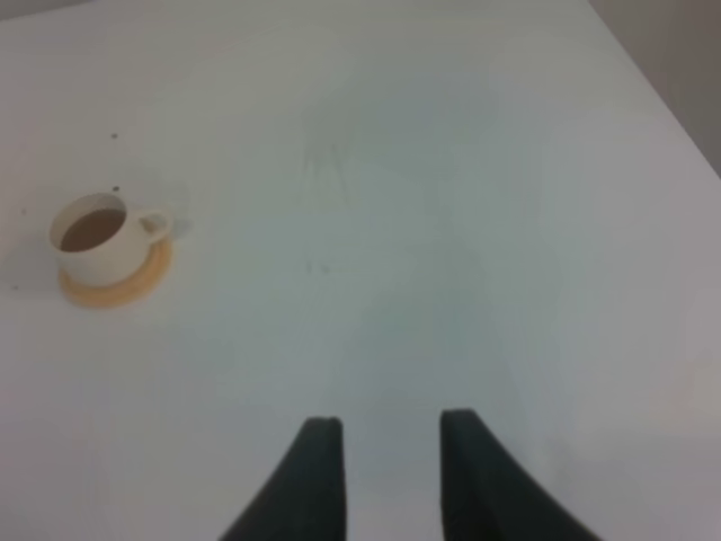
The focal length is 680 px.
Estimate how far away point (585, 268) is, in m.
0.46
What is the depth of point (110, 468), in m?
0.10
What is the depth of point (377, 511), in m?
0.37
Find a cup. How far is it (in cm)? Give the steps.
Location: (110, 248)
Edge pixels: (92, 286), (120, 197)
Span in pixels = sqrt((120 - 92)^2 + (286 - 197)^2) = 93 px
True span: about 6.3 cm
Depth = focal length * true span / span in pixels = 680 * 6.3 / 93 = 46.1 cm
